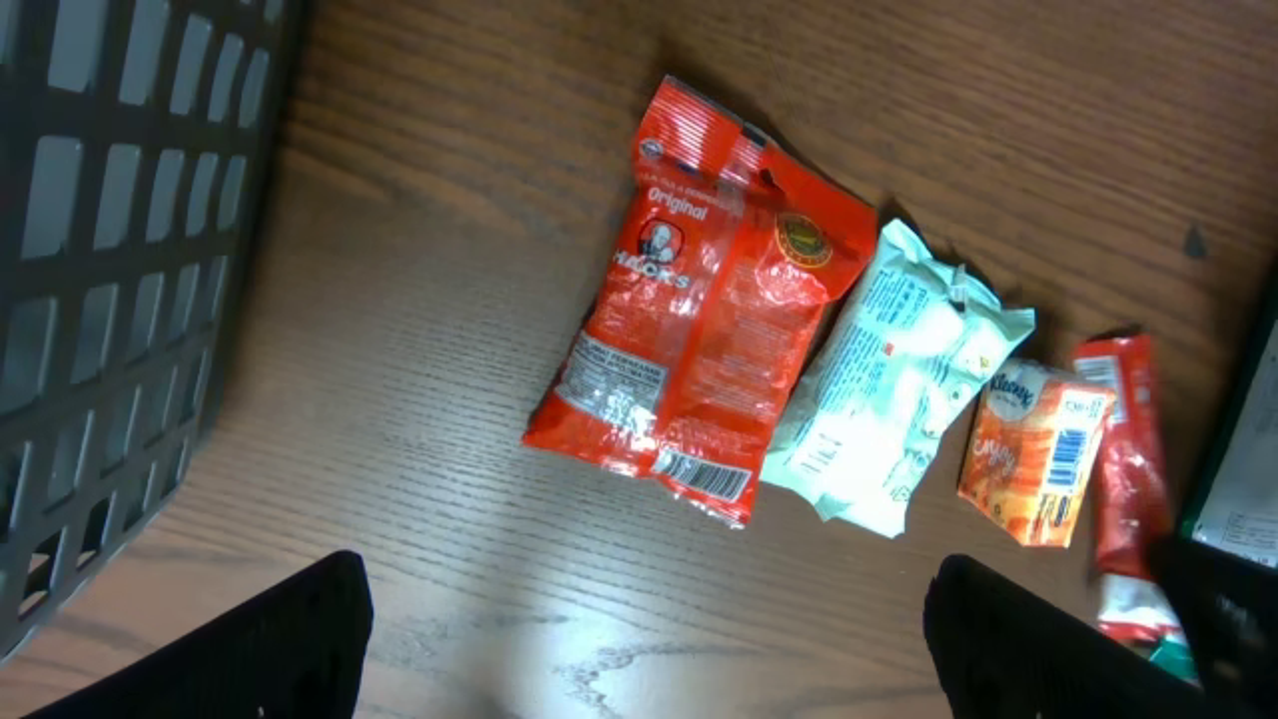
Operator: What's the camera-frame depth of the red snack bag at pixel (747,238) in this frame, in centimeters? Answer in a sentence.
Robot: The z-distance from the camera to the red snack bag at pixel (747,238) is 25.8 cm.
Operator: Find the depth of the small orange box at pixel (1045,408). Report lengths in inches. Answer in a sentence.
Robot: The small orange box at pixel (1045,408) is at a depth of 10.7 in.
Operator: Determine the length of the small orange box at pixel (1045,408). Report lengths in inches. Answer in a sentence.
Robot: The longest visible dimension of the small orange box at pixel (1045,408) is 2.9 in.
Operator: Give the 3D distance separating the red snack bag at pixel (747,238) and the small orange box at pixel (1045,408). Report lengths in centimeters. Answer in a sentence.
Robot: The direct distance between the red snack bag at pixel (747,238) and the small orange box at pixel (1045,408) works out to 14.5 cm.
